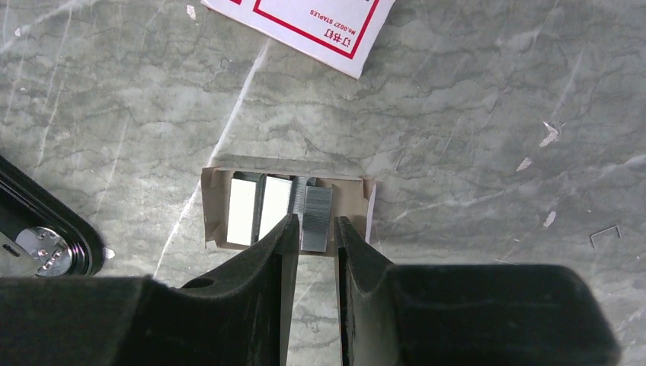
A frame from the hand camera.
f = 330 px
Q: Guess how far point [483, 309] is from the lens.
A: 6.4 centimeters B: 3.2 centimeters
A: B: 3.2 centimeters
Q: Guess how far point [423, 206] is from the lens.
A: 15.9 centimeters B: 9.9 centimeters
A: A: 15.9 centimeters
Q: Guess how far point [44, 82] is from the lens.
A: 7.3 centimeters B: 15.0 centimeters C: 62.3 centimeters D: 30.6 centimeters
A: B: 15.0 centimeters
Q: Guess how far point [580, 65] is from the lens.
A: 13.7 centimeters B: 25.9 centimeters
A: A: 13.7 centimeters
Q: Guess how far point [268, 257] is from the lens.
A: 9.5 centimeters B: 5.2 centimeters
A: A: 9.5 centimeters
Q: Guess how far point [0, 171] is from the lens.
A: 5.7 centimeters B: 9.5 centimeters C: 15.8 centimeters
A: C: 15.8 centimeters
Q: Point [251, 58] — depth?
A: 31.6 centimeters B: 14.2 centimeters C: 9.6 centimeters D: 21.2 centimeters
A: B: 14.2 centimeters
